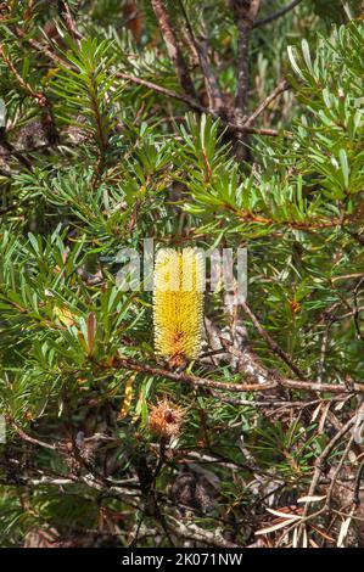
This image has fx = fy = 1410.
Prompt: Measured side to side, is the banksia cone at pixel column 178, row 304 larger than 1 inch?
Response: Yep

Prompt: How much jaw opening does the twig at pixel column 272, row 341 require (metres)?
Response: 0.008 metres

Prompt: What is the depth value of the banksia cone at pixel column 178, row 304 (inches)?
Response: 63.9 inches

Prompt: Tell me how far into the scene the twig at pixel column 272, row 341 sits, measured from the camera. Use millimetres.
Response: 1837 millimetres

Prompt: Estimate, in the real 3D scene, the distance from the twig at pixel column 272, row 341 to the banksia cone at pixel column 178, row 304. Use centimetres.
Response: 25.1 centimetres

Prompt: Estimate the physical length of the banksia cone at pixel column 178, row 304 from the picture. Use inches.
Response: 5.2 inches

